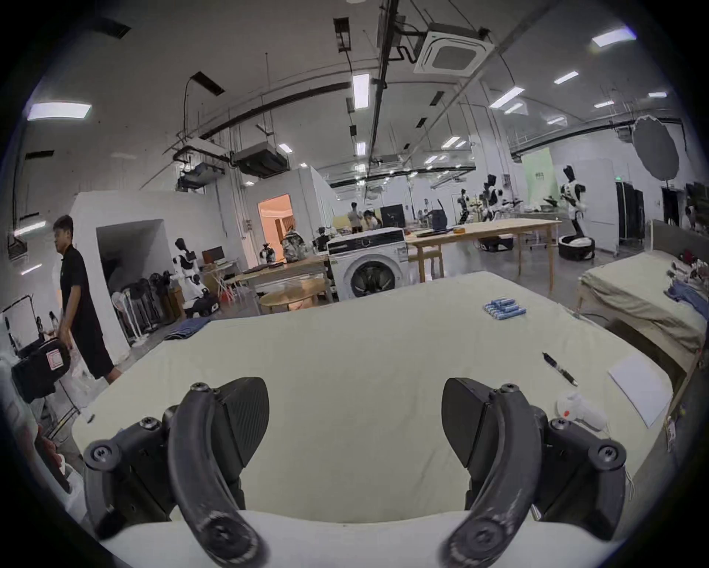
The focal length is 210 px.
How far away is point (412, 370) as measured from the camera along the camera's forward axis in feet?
1.667

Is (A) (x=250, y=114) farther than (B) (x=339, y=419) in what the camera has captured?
Yes

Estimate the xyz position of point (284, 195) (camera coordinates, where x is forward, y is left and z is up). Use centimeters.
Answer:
(606.5, 222.4, 281.7)

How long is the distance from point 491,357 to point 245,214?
7135mm

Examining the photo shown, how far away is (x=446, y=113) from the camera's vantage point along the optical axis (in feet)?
16.947

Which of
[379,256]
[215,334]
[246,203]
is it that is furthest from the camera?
[246,203]

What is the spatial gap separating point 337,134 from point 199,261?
701.0 cm

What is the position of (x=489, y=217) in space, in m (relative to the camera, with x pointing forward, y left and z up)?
(3.819, -2.923, 1.454)

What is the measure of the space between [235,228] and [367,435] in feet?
21.971

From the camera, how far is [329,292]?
1.922m

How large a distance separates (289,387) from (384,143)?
932.4cm

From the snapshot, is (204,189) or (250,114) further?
(204,189)

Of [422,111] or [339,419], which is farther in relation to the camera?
[422,111]

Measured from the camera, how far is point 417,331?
680 mm

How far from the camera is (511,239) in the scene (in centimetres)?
348.0

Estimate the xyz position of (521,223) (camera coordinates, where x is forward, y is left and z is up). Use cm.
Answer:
(162.9, -168.1, 60.8)

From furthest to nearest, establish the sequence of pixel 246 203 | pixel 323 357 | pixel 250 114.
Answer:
pixel 246 203, pixel 250 114, pixel 323 357

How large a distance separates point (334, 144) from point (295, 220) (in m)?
4.055

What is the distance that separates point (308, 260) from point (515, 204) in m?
4.235

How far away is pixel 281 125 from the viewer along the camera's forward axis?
19.327ft

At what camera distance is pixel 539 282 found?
1.949 meters

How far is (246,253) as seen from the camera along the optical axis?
19.171ft

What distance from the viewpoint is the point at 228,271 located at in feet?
16.988
